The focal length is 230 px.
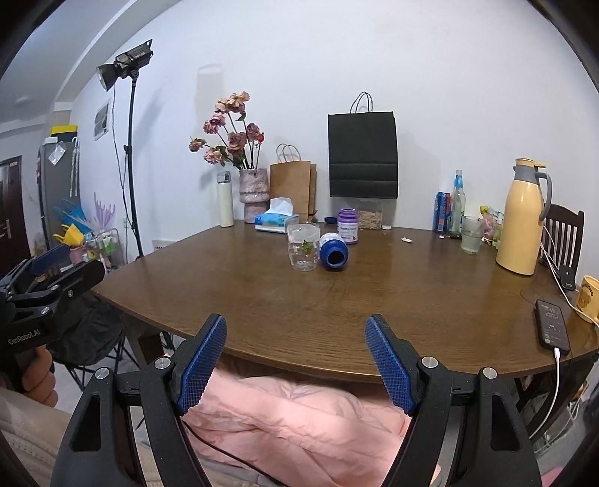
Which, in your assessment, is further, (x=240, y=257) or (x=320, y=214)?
(x=320, y=214)

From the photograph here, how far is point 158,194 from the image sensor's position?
1.236m

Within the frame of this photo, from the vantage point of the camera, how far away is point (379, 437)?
169 millimetres

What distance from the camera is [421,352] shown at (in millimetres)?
233

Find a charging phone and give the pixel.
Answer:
(552, 327)

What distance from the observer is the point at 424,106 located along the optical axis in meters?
0.675

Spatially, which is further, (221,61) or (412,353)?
(221,61)

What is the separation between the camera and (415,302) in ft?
1.116

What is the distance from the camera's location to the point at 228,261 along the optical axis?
1.781 feet

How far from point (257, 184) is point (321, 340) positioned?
76.8 cm

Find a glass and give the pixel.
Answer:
(470,233)

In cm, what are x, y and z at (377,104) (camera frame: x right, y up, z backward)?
(32.9, 59.5, -73.7)

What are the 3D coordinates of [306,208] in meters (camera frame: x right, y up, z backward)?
(0.040, 0.175, -0.878)

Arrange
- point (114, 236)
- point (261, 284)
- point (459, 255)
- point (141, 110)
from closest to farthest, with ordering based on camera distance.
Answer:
1. point (261, 284)
2. point (459, 255)
3. point (141, 110)
4. point (114, 236)

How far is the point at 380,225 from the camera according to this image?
81.5 centimetres

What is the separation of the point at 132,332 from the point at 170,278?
8.20 inches

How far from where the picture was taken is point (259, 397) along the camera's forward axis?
8.85 inches

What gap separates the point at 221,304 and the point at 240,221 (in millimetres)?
716

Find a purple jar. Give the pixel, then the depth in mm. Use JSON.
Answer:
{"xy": [347, 225], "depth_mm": 634}

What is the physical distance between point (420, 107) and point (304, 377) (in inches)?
38.64
